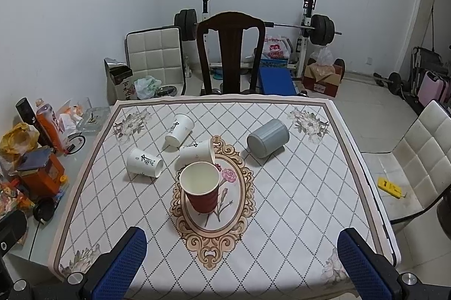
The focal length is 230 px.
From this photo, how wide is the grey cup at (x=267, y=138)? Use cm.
approximately 8.1 centimeters
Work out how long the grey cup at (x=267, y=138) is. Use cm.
approximately 12.8 centimeters
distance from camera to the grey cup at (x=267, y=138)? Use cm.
approximately 62.1 centimeters
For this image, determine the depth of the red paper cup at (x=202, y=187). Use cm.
approximately 47.5 centimeters
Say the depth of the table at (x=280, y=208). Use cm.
approximately 55.9 centimeters
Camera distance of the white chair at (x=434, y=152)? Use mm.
approximately 818 millimeters
